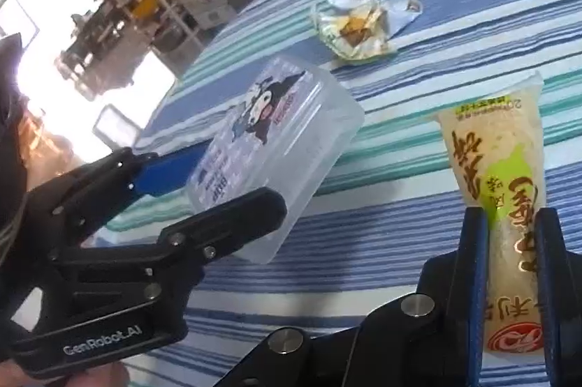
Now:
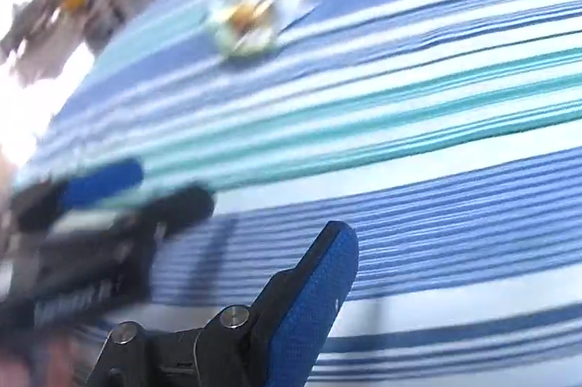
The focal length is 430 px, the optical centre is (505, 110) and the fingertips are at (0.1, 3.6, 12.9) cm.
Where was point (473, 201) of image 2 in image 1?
out of view
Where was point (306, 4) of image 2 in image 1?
[411, 10]
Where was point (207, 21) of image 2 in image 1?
[319, 30]
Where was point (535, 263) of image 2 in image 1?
out of view
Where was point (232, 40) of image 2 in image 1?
[348, 48]
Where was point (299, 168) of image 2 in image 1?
[433, 162]
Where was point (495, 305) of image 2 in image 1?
out of view
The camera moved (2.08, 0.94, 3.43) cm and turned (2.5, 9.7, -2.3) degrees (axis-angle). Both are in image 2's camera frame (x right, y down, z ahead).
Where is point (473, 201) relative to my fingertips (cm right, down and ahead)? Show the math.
In image 1: out of view, so can't triangulate
Depth by eye ≈ 17.8 cm
Right of the camera = (x - centre x) × depth / focal length = (473 - 505) × 17.8 / 430 = -1.3 cm
Down from the camera = (y - centre y) × depth / focal length = (201 - 110) × 17.8 / 430 = 3.8 cm
Offset = (right, down, depth) - fingertips = (-1.3, 3.8, 17.8) - (0.1, 3.6, 12.9) = (-1.4, 0.2, 4.9) cm
Between the fingers? no
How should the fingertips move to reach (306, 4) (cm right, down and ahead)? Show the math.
In image 1: (411, 10)
Lens distortion: too large to triangulate
Depth by eye ≈ 30.8 cm
Right of the camera ≈ -15.8 cm
Down from the camera ≈ -8.4 cm
Offset = (right, down, depth) - fingertips = (-15.8, -8.4, 30.8) - (0.1, 3.6, 12.9) = (-15.9, -12.0, 17.9) cm
Between the fingers? no
